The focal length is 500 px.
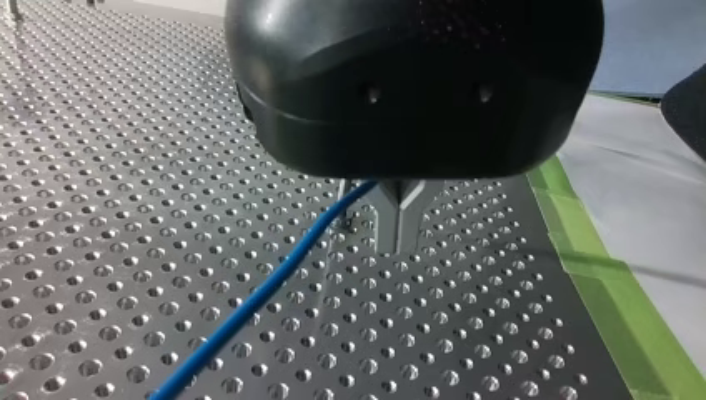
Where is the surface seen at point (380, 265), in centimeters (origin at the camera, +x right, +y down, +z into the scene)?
(1.3, 3.0, 30.6)

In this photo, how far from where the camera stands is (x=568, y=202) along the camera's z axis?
1.377 ft

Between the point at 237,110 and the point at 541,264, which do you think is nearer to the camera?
the point at 541,264

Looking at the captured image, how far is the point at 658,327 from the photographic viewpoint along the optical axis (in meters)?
0.30

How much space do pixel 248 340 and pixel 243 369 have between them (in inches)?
0.66

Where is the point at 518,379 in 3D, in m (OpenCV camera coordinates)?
(0.079, 0.081, 0.251)

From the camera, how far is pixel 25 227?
28.1 cm

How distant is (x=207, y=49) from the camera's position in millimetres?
583

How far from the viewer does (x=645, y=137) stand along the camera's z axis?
2.040 ft

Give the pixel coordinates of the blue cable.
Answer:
(250, 302)

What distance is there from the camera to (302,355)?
0.24 m

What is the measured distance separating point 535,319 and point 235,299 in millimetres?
168

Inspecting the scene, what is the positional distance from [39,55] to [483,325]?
1.570 feet

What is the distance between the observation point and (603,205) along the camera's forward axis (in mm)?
431

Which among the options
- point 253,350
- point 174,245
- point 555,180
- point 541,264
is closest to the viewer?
point 253,350

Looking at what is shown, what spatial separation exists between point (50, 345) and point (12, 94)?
28.5 cm

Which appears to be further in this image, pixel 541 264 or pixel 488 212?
pixel 488 212

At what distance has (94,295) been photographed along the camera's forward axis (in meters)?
0.25
